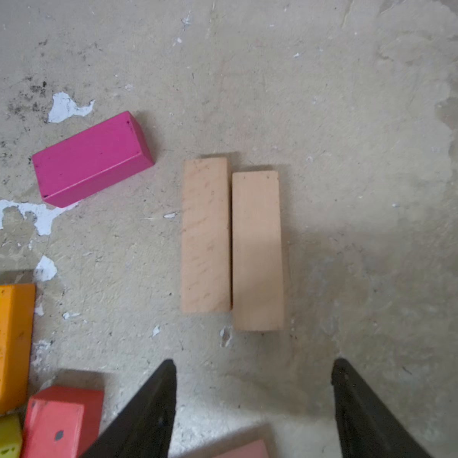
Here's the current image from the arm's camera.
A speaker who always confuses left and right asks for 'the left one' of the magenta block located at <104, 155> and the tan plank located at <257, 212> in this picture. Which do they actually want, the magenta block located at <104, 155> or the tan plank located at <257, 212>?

The tan plank.

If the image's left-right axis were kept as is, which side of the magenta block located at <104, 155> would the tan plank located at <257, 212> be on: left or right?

Right.

